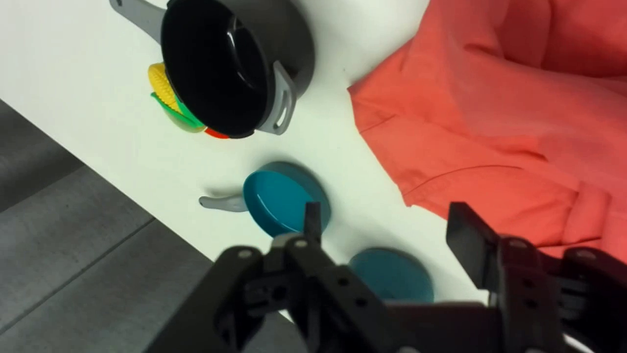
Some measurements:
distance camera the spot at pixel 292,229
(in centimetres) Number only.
47.9
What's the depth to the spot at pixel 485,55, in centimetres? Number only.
20.3
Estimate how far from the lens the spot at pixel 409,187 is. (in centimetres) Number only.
35.8
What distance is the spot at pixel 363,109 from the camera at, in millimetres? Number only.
332
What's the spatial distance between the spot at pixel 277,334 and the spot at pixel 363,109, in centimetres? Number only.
85.9
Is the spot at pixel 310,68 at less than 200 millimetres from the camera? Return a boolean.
False
